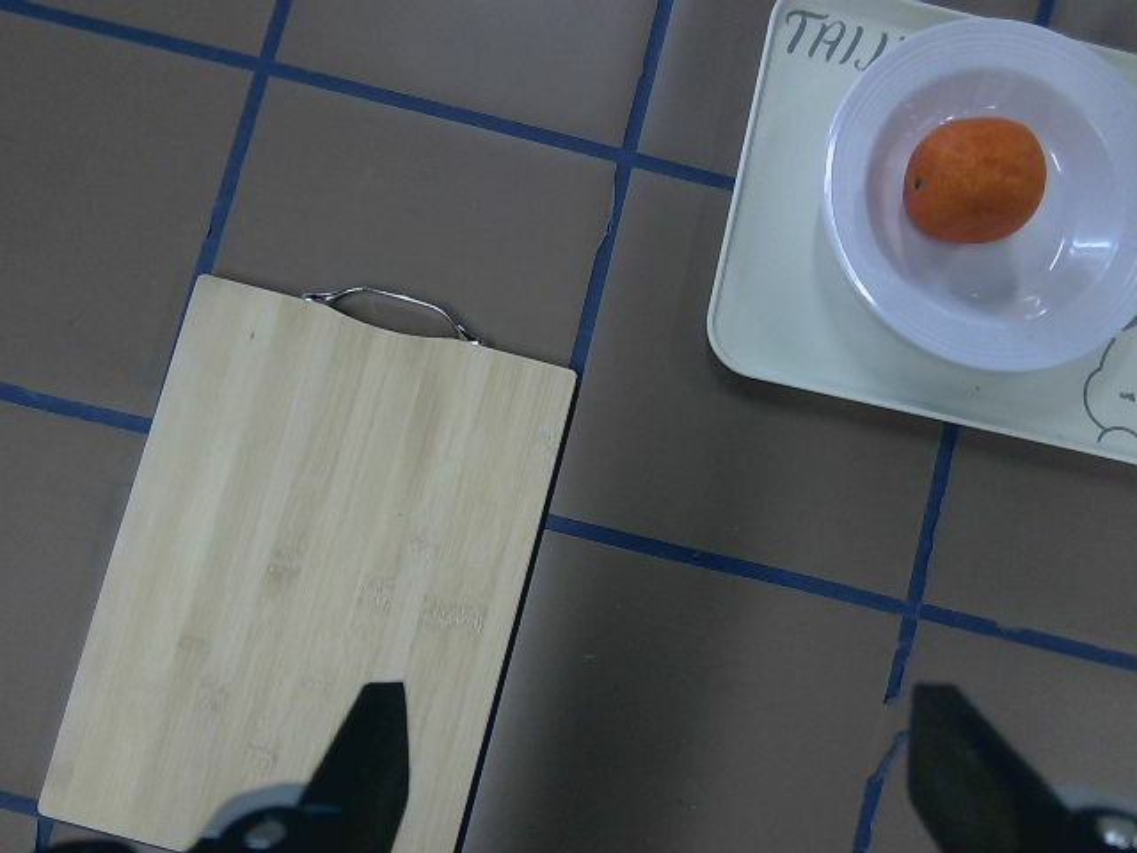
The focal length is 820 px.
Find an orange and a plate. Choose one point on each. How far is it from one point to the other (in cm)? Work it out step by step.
Orange: at (970, 180), depth ≈ 48.2 cm
Plate: at (1049, 311), depth ≈ 53.4 cm
Difference in the image plane ≈ 10.3 cm
Depth difference = 53.4 - 48.2 = 5.2 cm
Straight-line distance = sqrt(difference in the image plane^2 + depth difference^2) = sqrt(10.3^2 + 5.2^2) = 11.5 cm
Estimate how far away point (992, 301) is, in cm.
53.4
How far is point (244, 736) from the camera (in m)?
0.487
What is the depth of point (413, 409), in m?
0.507
